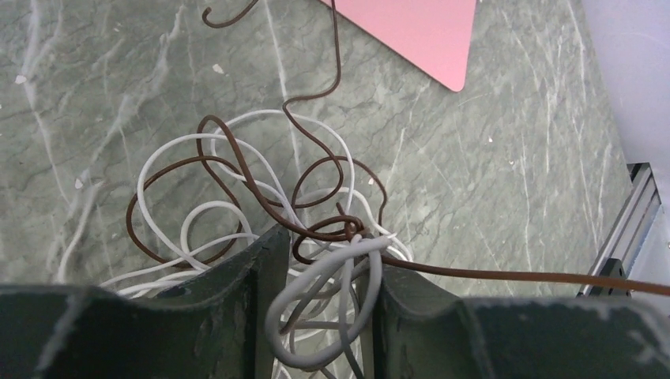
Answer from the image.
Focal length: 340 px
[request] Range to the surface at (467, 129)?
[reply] 27.0 centimetres
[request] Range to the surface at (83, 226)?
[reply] 13.5 centimetres
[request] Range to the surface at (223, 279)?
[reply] 8.6 centimetres
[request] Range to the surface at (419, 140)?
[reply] 24.0 centimetres
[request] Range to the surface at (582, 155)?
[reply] 38.2 centimetres
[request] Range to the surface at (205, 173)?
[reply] 16.1 centimetres
